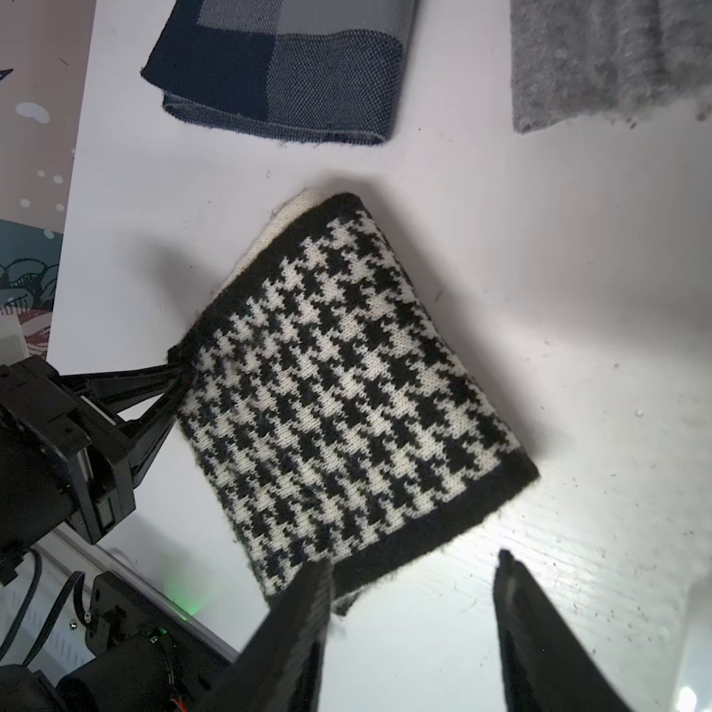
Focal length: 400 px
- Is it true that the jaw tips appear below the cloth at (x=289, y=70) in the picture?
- yes
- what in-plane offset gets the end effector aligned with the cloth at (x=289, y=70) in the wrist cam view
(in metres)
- left 0.085 meters; up 0.129 meters
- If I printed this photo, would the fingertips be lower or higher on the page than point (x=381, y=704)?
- higher
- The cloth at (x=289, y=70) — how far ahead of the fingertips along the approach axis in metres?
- 0.269 meters
